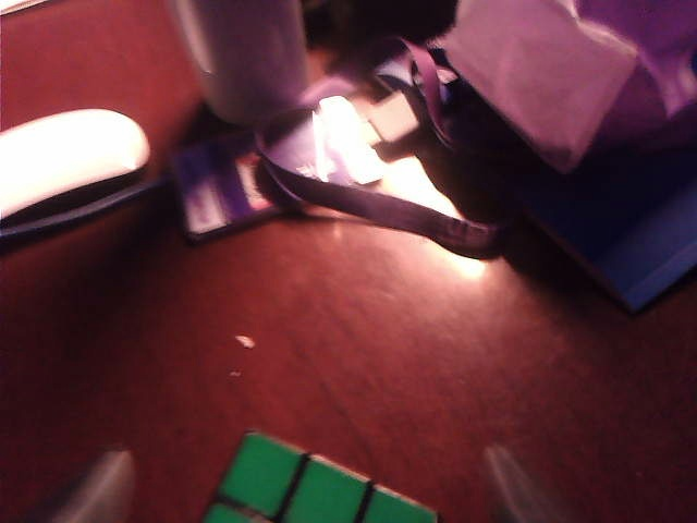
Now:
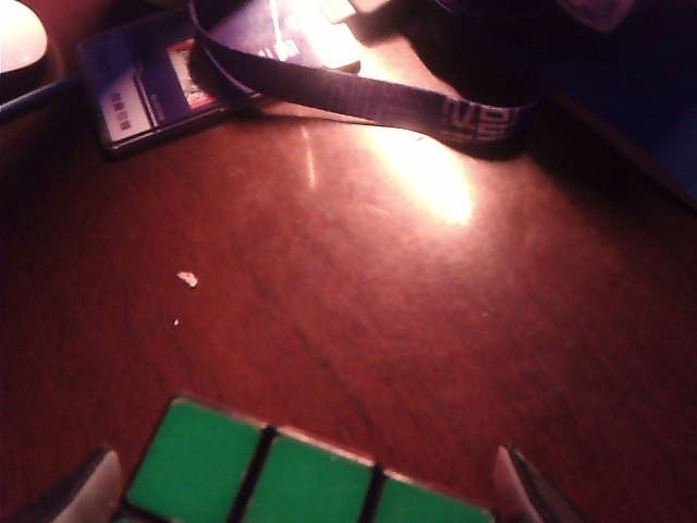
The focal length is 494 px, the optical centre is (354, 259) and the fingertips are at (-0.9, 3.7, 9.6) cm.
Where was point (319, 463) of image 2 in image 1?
[335, 479]
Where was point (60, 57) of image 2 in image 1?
[156, 164]
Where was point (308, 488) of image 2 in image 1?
[329, 492]
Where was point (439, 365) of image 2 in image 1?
[425, 418]
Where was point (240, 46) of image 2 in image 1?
[290, 161]
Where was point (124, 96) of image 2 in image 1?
[203, 197]
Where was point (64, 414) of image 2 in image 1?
[152, 438]
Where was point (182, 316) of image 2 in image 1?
[239, 370]
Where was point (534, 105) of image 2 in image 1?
[509, 225]
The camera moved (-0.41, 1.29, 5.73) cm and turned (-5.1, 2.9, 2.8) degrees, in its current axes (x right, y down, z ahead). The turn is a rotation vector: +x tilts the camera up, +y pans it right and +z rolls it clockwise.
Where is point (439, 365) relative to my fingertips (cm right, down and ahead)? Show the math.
Match in image 1: (425, 418)
Lens distortion: small
Corrected for the turn = (425, 418) rotated by (5.1, -2.9, -2.8) degrees = (405, 367)
Disparity in x = 405 - 439 = -34 px
Pixels from centre = 405 - 354 = 51 px
Depth = (focal length × move right - pixels from centre × move ahead) / disparity = (494 × (-0.41) - 51 × 5.73) / (-34) = (-202.54 - 292.23) / (-34) = -494.77 / (-34) = 14.6 cm
Right of the camera = (x - centre x) × depth / focal length = (439 - 354) × 14.6 / 494 = 2.5 cm
Down from the camera = (y - centre y) × depth / focal length = (365 - 259) × 14.6 / 494 = 3.1 cm
Offset = (right, down, depth) - fingertips = (2.5, 3.1, 14.6) - (-0.9, 3.7, 9.6) = (3.4, -0.6, 5.0) cm
Would the fingertips close on that exact spot? no
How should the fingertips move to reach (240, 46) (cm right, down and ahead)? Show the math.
Match in image 1: (290, 161)
Lens distortion: small
Corrected for the turn = (290, 161) rotated by (5.1, -2.9, -2.8) degrees = (257, 117)
Disparity in y = 117 - 46 = 71 px
Pixels from centre = 117 - 259 = -142 px
Depth = (focal length × move down - pixels from centre × move ahead) / disparity = (494 × 1.29 - (-142) × 5.73) / 71 = (637.26 - (-813.66)) / 71 = 1450.92 / 71 = 20.4 cm
Right of the camera = (x - centre x) × depth / focal length = (240 - 354) × 20.4 / 494 = -4.7 cm
Down from the camera = (y - centre y) × depth / focal length = (46 - 259) × 20.4 / 494 = -8.8 cm
Offset = (right, down, depth) - fingertips = (-4.7, -8.8, 20.4) - (-0.9, 3.7, 9.6) = (-3.8, -12.5, 10.8) cm
Would the fingertips close on that exact spot? no
